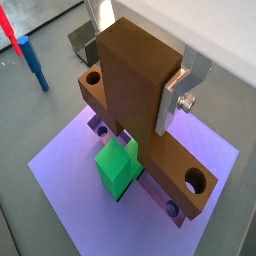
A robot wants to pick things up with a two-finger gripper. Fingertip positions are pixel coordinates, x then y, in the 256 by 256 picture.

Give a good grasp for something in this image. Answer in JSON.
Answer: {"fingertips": [[20, 63], [40, 52]]}

